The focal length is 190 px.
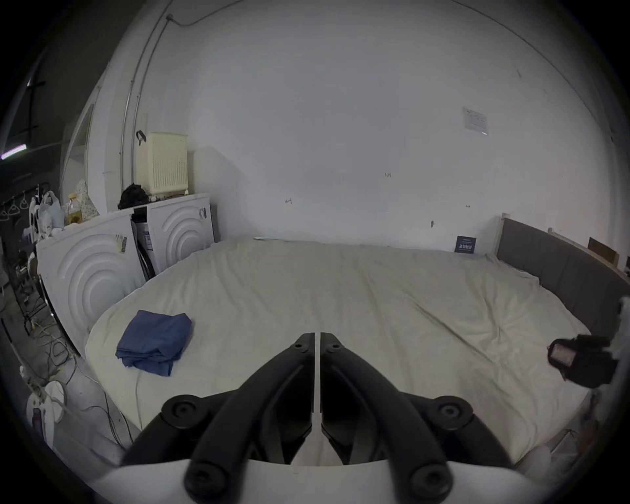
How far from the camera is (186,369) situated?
30.4cm

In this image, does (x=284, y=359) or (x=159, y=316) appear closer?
(x=284, y=359)

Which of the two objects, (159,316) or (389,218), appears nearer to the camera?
(159,316)

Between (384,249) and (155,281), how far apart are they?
121.0 centimetres

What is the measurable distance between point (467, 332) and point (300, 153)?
126.6cm

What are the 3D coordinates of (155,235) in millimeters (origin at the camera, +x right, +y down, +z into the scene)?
(-872, -91, 770)

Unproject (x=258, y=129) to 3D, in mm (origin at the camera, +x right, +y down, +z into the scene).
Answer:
(-407, -878, 1103)

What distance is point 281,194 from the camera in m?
1.24

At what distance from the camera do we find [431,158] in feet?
3.12

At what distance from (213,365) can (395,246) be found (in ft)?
3.90

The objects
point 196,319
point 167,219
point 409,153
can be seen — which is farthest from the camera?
point 409,153

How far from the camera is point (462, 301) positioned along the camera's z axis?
535 millimetres

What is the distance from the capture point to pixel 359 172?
108.5 centimetres

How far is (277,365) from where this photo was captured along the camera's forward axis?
7.4 centimetres

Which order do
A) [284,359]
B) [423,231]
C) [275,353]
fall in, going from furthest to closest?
[423,231] → [275,353] → [284,359]

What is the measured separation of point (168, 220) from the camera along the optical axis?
33.74 inches

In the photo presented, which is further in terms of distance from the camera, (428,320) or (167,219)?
(167,219)

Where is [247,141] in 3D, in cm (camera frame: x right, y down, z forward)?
(-49.6, -80.5, 115.0)

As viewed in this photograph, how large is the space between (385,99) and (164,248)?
5.332 ft

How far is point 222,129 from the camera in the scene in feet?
3.75

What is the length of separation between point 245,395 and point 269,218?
1328 millimetres

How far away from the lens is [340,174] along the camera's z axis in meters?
1.11

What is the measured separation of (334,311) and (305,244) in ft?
2.11
